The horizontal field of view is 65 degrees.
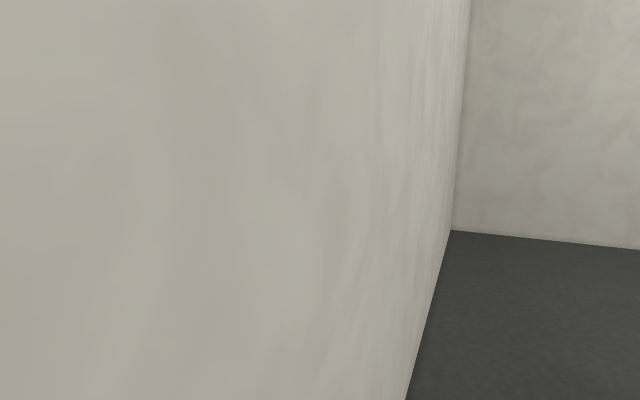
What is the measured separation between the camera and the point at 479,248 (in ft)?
15.115

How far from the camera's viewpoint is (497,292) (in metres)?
3.449

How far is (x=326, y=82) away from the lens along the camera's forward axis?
2.081 ft

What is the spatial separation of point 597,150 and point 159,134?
528.4 cm

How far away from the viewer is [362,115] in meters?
0.845

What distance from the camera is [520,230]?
16.815 ft

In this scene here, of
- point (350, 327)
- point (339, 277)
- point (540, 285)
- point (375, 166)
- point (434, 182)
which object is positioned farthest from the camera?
point (540, 285)

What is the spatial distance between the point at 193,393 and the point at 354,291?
0.557 metres

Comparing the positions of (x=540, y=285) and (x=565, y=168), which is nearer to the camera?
(x=540, y=285)

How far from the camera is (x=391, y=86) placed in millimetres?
1087

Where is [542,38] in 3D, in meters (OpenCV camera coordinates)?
(2.118, -1.537, 4.806)

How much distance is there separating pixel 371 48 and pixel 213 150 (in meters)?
0.559

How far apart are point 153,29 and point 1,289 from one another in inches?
6.50

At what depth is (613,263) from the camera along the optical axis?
4.308 meters

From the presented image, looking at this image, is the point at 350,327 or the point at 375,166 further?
the point at 375,166

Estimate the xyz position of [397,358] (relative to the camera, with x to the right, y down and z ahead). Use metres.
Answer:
(0.259, 0.529, 1.685)

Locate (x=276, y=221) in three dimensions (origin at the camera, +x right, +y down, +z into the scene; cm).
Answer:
(-4.4, 2.2, 51.5)

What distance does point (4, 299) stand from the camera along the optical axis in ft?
0.714

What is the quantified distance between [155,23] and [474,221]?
17.205ft

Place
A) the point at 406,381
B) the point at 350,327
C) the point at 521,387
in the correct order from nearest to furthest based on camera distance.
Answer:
the point at 350,327
the point at 406,381
the point at 521,387

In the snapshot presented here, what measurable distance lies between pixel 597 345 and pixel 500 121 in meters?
2.826

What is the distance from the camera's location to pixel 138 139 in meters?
0.293

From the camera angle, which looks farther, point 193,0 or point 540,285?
point 540,285
